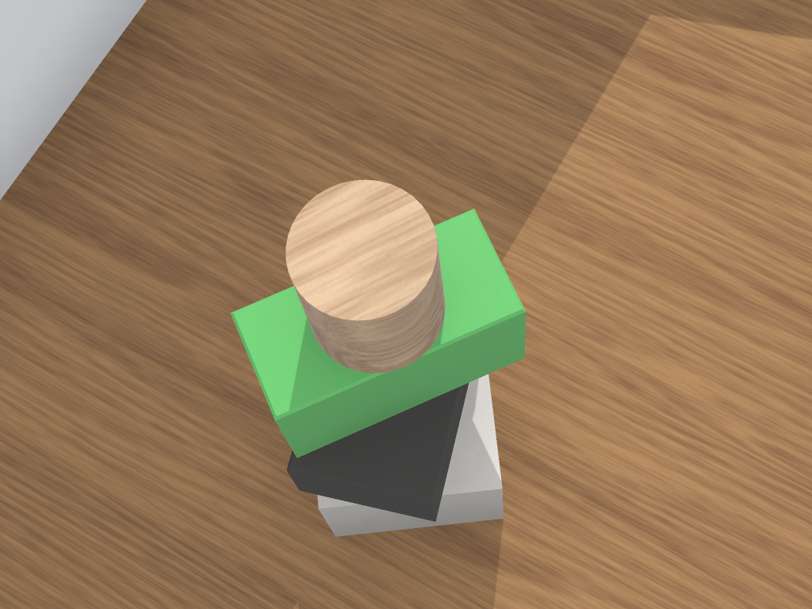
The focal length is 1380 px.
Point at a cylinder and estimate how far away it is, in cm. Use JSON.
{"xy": [368, 274], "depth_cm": 28.1}
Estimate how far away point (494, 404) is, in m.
0.406
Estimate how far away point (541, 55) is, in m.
0.445
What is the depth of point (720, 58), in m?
0.440
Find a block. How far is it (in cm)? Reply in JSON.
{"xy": [361, 400], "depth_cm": 32.1}
